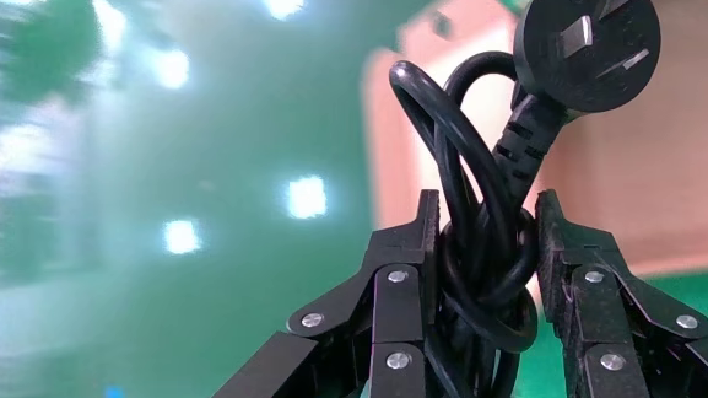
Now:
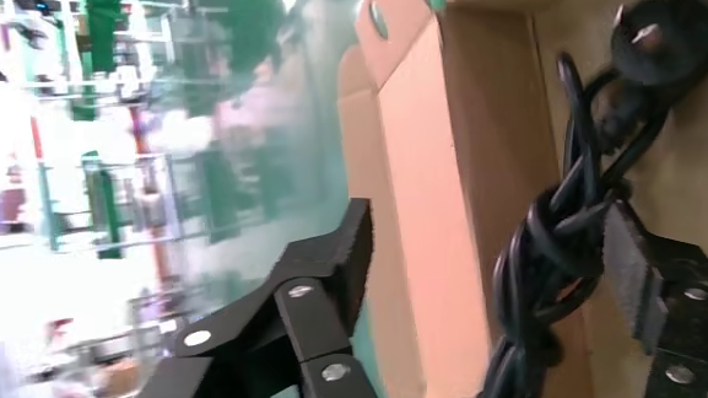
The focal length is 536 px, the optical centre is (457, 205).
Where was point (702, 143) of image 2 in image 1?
[660, 71]
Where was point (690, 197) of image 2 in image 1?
[655, 98]
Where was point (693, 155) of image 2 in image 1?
[656, 77]
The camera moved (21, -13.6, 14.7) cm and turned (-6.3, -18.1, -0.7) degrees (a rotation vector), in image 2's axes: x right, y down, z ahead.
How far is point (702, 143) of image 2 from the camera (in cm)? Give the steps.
Same point in image 1: (660, 71)
Lens distortion: small
Corrected for the turn = (660, 71) rotated by (6.3, 18.1, 0.7) degrees = (906, -25)
Disparity in x = 906 − 702 = 204 px
Pixels from centre = 906 − 457 = 449 px
Depth = (focal length × move right − pixels from centre × move ahead) ÷ disparity = (536 × 21 − 449 × 14.7) ÷ 204 = (11256 − 6600.3) ÷ 204 = 4655.7 ÷ 204 = 22.8 cm
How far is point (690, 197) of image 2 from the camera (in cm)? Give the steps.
Same point in image 1: (655, 98)
Lens distortion: small
Corrected for the turn = (655, 98) rotated by (6.3, 18.1, 0.7) degrees = (895, 10)
Disparity in x = 895 − 690 = 205 px
Pixels from centre = 895 − 457 = 438 px
Depth = (focal length × move right − pixels from centre × move ahead) ÷ disparity = (536 × 21 − 438 × 14.7) ÷ 205 = (11256 − 6438.6) ÷ 205 = 4817.4 ÷ 205 = 23.5 cm
